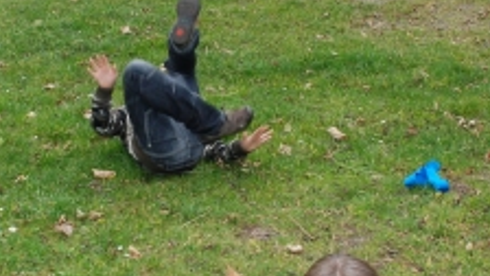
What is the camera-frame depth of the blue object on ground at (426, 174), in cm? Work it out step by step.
Edge pixels: (403, 182), (449, 182)
True size across the line of sight: about 27.8 cm
Size in the image = 449 - 403 = 46 px
Focal length: about 1140 px
Distance from the camera = focal length * true size / size in the image = 1140 * 27.8 / 46 = 689.0 cm
